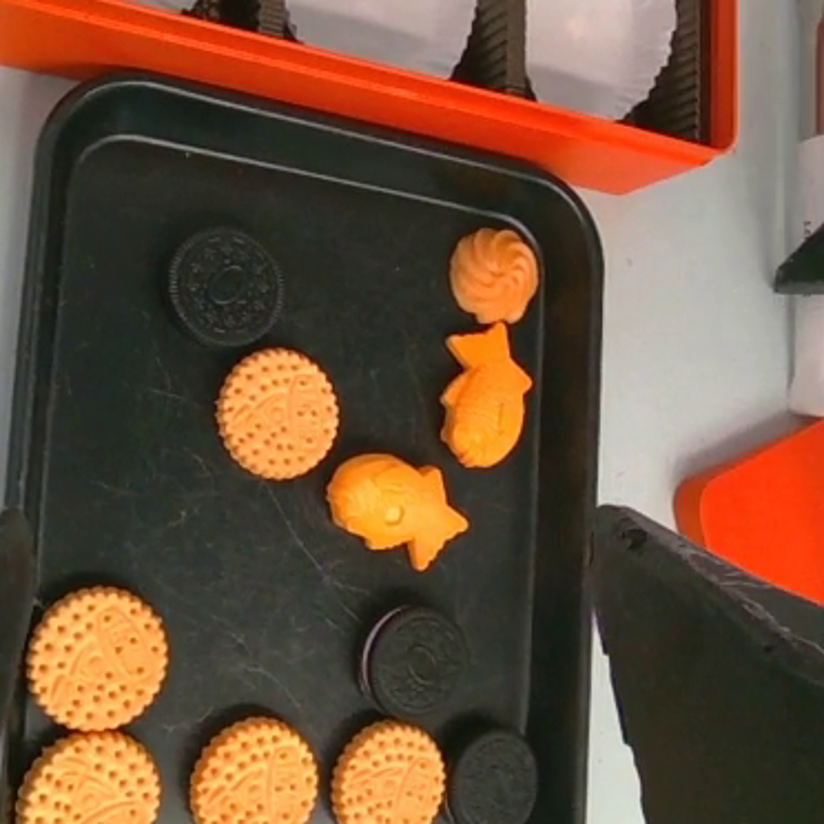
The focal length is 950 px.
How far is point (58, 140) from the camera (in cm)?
31.9
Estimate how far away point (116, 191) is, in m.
0.346
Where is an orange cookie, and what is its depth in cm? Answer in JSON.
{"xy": [253, 778], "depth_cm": 34.3}
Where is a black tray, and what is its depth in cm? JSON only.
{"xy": [173, 158], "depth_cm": 35.6}
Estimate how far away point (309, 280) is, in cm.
37.7
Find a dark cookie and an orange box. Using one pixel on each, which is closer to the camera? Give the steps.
Dark cookie: pixel (227, 277), depth ≈ 34.9 cm
Orange box: pixel (12, 18), depth ≈ 29.7 cm
Compare the depths: 29.7 < 34.9
Answer: orange box
